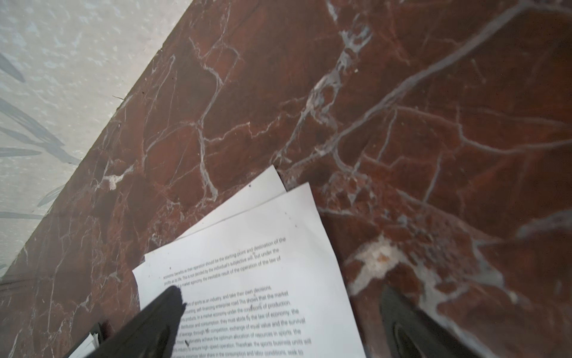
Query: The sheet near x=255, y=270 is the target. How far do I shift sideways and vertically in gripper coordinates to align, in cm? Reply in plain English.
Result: You'd move 1.7 centimeters to the left and 4.2 centimeters down.
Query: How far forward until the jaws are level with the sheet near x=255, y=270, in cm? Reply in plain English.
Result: It's 4.9 centimeters.
